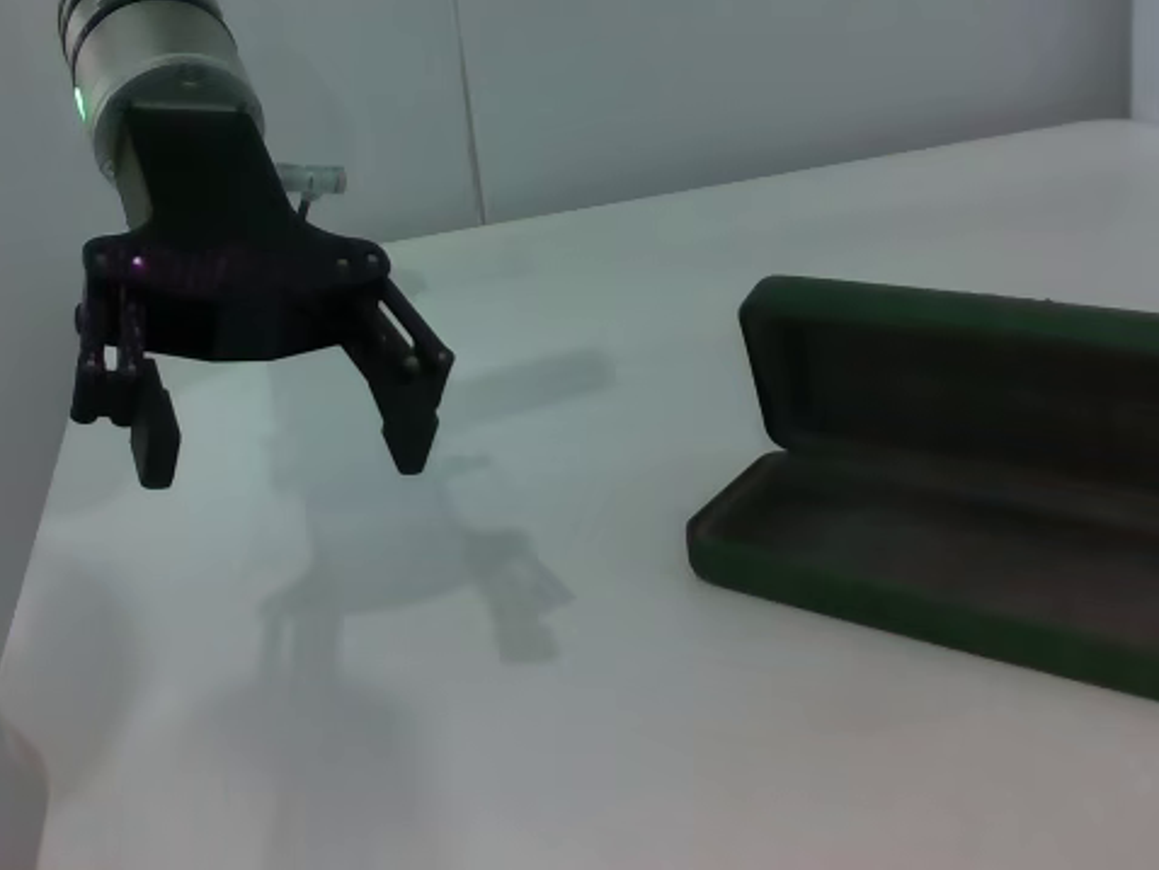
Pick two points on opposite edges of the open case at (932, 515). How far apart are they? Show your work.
Physical size ≈ 10.4 cm
Edges: (919, 637), (956, 295)
Size in the image = sqrt((956 - 919)^2 + (637 - 295)^2) = 344 px
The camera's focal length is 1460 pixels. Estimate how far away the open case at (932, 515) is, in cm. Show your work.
Depth = focal length * physical size / size in the image = 1460 * 10.4 / 344 = 44.1 cm
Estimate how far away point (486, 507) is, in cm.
50.7
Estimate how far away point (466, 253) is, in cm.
75.0
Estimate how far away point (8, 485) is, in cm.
79.3
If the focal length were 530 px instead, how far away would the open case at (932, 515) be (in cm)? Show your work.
Depth = focal length * physical size / size in the image = 530 * 10.4 / 344 = 16.0 cm
